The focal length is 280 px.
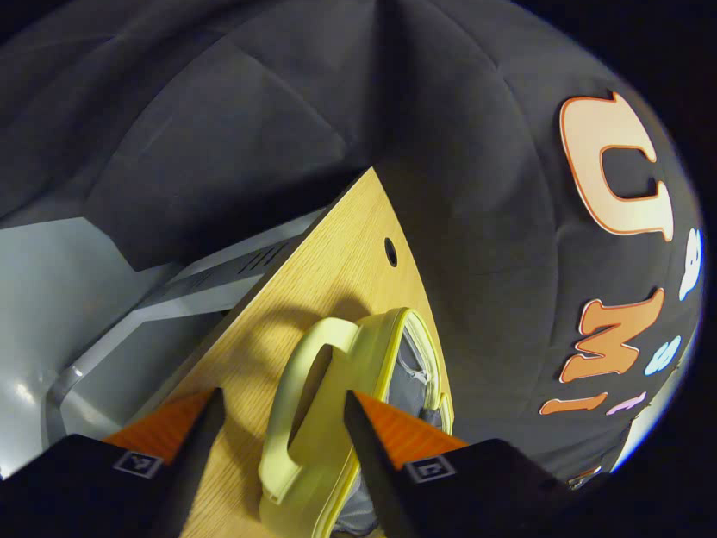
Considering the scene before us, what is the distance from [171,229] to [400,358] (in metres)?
0.66

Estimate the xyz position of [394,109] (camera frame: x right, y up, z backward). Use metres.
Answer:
(0.085, 0.323, -0.425)

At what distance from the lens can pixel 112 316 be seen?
0.62 metres

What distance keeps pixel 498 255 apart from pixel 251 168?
550 millimetres

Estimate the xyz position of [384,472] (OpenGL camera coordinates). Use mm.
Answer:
(15, -76, -69)

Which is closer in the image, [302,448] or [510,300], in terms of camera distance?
[302,448]

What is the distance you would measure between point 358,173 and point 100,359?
2.956ft

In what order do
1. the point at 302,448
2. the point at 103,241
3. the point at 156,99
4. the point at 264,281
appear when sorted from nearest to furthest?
the point at 302,448
the point at 264,281
the point at 156,99
the point at 103,241

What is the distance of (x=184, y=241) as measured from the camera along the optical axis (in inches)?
25.52

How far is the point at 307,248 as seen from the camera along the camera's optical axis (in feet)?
0.80

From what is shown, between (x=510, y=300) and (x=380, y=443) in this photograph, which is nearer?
(x=380, y=443)

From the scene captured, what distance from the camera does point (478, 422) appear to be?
38.46 inches

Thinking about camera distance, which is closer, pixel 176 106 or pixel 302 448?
pixel 302 448

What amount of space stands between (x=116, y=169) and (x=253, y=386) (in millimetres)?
591

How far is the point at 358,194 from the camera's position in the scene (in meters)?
0.42

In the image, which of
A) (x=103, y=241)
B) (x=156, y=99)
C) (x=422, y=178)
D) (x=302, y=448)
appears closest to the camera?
(x=302, y=448)

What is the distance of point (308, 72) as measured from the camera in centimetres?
34.3

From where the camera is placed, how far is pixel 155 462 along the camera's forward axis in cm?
4.5

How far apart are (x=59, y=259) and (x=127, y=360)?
452 millimetres

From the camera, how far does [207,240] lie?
2.172 ft

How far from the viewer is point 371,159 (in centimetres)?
52.1

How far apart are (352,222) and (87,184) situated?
61.4 cm

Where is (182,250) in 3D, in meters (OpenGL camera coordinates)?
(-0.506, 0.067, -0.680)
